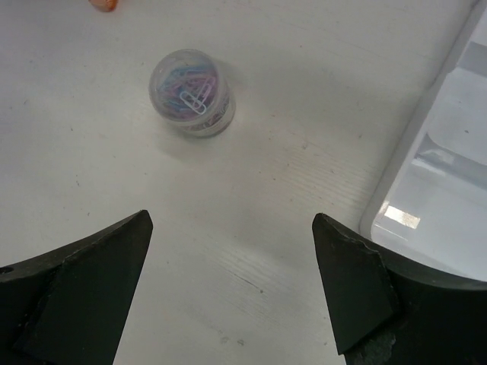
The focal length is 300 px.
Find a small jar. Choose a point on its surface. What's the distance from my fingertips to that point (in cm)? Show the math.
Where the fingertips would meet: at (231, 220), depth: about 14.9 cm
Small jar: at (190, 93), depth: about 23.2 cm
Ahead = object depth - fingertip depth = 23.2 - 14.9 = 8.3 cm
Right of the fingertips: about -3.5 cm
Down from the fingertips: about -9.0 cm
Straight-line distance = sqrt(ahead^2 + right^2 + down^2) = sqrt(8.3^2 + (-3.5)^2 + (-9.0)^2) = 12.7 cm
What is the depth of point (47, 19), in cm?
32.0
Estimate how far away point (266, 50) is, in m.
0.274
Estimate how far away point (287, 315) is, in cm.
25.4
